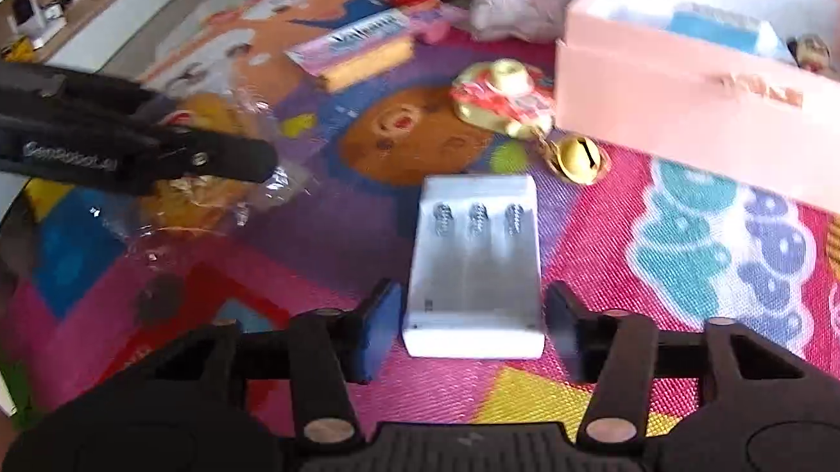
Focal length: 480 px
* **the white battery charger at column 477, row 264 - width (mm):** 45
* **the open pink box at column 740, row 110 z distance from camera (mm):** 187
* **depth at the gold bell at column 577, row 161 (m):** 0.215
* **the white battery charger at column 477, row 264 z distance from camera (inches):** 6.4
